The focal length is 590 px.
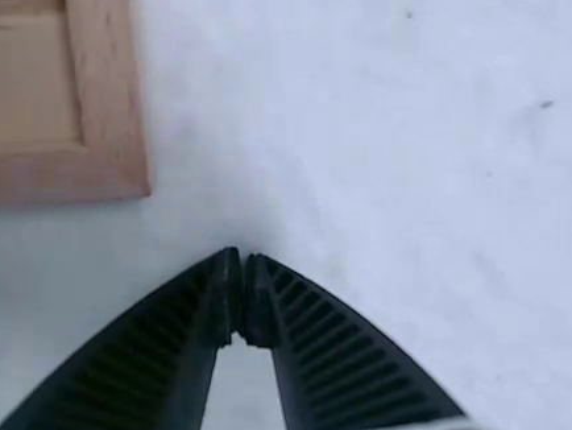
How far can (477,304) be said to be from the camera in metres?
0.13

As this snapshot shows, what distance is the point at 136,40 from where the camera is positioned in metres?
0.11

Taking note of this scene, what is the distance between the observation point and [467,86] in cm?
11.5

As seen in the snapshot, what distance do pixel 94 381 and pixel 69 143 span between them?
42mm

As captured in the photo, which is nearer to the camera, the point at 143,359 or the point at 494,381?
the point at 143,359

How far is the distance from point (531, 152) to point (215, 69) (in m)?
0.07

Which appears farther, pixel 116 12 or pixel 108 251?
pixel 108 251

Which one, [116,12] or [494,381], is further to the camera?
[494,381]

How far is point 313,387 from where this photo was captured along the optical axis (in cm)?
9.1

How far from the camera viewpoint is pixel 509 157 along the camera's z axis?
12.0cm

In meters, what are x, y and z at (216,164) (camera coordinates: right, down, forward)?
(-0.014, -0.010, 0.117)

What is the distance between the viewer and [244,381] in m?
0.14

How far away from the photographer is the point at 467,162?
12.0 centimetres

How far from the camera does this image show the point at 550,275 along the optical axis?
13.0cm

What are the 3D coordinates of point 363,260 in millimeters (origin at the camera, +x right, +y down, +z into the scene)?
(16, 10, 126)

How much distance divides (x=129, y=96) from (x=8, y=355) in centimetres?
6.6

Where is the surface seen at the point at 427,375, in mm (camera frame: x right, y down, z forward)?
(22, 24, 92)

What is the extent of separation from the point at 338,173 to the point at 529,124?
3.9 cm

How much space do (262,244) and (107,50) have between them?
0.05 meters

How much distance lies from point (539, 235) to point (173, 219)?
0.08 metres

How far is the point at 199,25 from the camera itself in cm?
10.8
